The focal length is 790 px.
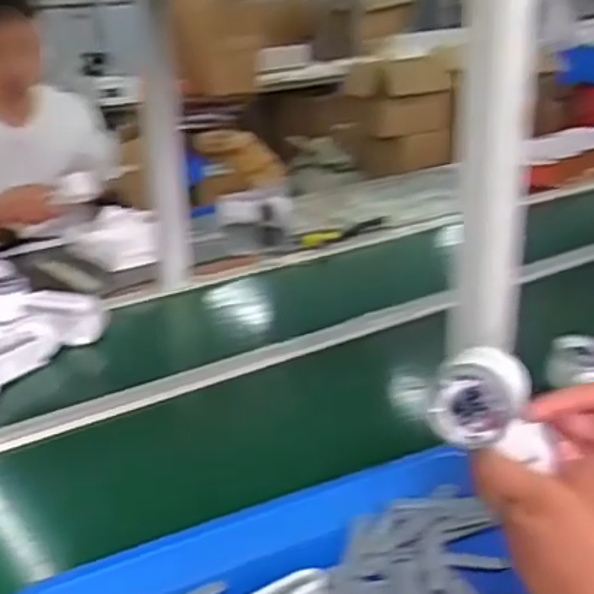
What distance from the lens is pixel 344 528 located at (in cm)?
69.5

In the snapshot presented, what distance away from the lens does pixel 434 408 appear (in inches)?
21.08

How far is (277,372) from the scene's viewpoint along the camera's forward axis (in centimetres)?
126.0

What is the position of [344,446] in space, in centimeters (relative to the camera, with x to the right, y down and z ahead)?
(7.4, 23.9, 123.7)

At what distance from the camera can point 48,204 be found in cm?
171.4

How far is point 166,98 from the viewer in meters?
1.307

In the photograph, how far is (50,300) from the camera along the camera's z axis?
3.682 ft

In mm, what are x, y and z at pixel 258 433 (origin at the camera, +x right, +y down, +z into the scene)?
(-66, 228, 1285)

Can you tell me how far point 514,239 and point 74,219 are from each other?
1.285 meters

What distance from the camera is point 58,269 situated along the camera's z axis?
1.472 metres

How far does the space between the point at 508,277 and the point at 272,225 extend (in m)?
1.071

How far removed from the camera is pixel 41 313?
111.3cm

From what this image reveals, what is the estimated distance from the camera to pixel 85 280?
145.2 centimetres

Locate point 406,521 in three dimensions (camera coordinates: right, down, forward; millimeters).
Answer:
(99, 206, 708)
